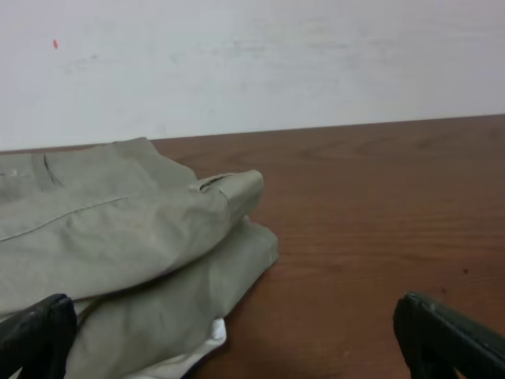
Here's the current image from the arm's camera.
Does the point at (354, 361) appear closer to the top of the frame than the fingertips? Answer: no
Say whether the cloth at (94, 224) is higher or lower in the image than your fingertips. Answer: higher
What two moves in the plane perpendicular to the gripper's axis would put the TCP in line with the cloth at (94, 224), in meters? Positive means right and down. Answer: (-0.076, 0.026)
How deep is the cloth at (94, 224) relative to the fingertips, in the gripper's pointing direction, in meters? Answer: 0.086
